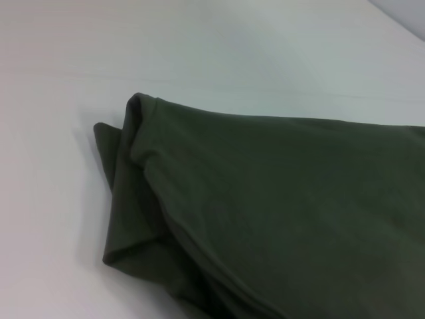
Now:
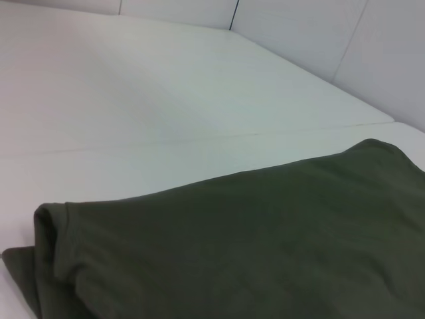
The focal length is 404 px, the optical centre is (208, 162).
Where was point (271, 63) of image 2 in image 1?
[379, 22]
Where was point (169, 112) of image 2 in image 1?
[267, 59]
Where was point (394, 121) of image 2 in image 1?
out of view
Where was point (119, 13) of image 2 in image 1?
out of view
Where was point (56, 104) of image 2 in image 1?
[155, 33]
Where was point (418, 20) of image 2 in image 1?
out of view
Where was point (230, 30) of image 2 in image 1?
out of view
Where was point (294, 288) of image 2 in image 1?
[389, 274]
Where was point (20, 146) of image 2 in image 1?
[119, 70]
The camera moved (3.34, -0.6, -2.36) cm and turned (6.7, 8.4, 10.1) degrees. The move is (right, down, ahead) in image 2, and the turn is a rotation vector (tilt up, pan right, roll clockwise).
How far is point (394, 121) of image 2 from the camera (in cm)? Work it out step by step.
Same point in image 1: out of view, so can't triangulate
Depth: about 88.4 cm
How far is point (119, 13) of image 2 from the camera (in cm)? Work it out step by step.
Same point in image 1: out of view, so can't triangulate
Depth: about 95.9 cm
